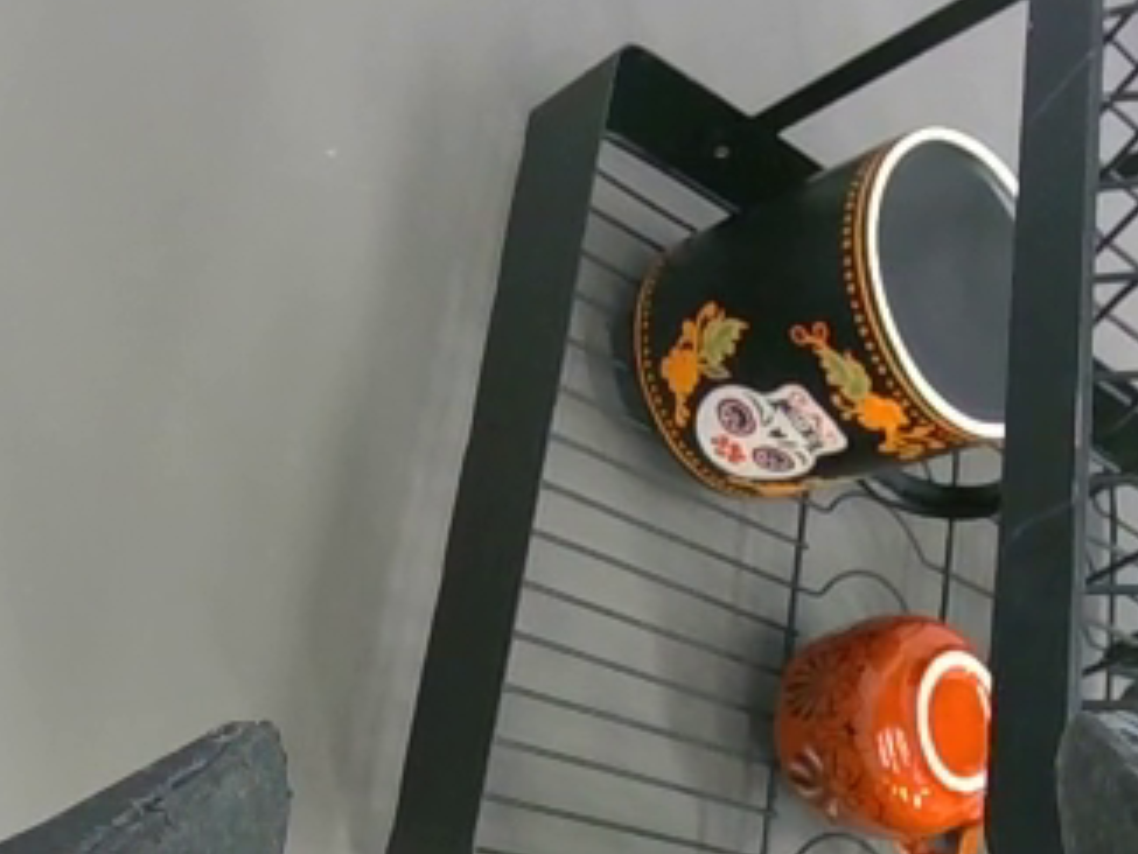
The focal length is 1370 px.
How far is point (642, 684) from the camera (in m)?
0.48
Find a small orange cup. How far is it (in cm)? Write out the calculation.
Pixel: (887, 698)
Endpoints: (882, 621), (882, 834)
Apparent size = 834 - 621 = 213 px
Physical size ~ 7.6 cm
Depth = focal length * physical size / apparent size = 1370 * 7.6 / 213 = 48.9 cm
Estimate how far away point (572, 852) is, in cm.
45.6
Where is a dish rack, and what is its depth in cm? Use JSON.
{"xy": [621, 617], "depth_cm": 48.0}
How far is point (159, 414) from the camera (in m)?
0.40
